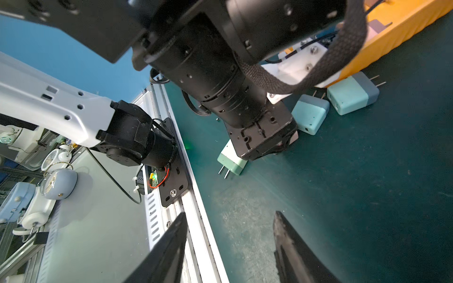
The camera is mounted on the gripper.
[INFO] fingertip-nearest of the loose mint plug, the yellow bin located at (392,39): The loose mint plug.
